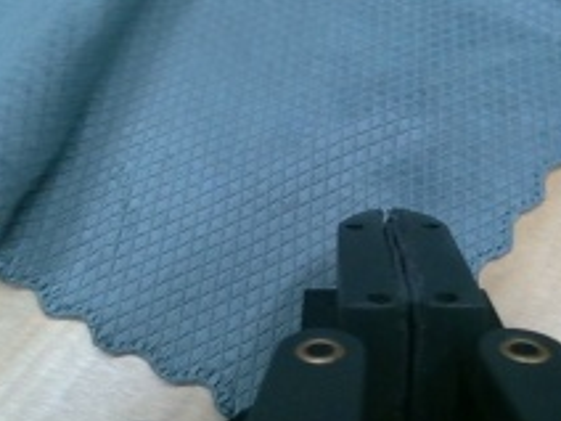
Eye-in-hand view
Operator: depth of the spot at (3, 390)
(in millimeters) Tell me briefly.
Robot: Roughly 112 mm from the viewpoint.
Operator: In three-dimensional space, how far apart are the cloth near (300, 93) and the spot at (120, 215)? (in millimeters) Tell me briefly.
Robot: Straight line: 48 mm.
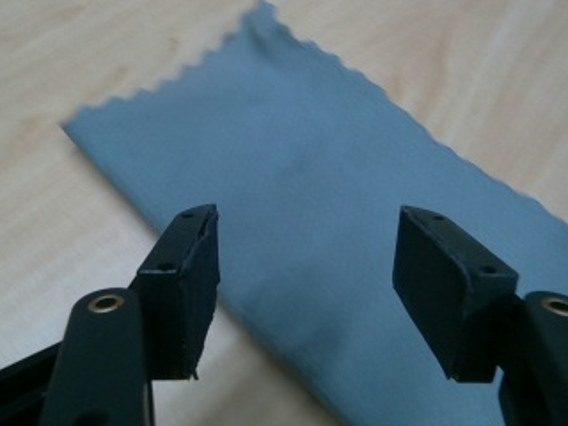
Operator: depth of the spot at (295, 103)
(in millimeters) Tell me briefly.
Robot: Roughly 188 mm from the viewpoint.
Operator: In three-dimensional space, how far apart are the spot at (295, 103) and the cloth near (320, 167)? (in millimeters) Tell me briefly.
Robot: Straight line: 39 mm.
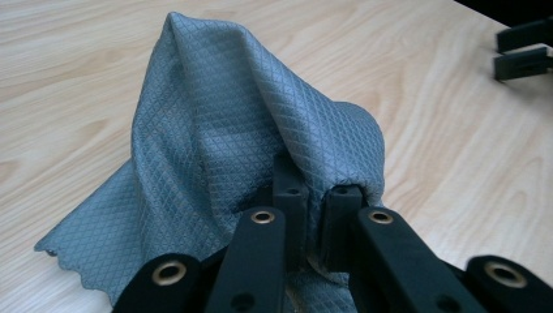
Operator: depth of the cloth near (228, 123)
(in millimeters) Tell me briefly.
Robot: Roughly 99 mm from the viewpoint.
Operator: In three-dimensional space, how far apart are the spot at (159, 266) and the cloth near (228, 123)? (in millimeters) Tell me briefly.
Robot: Straight line: 54 mm.
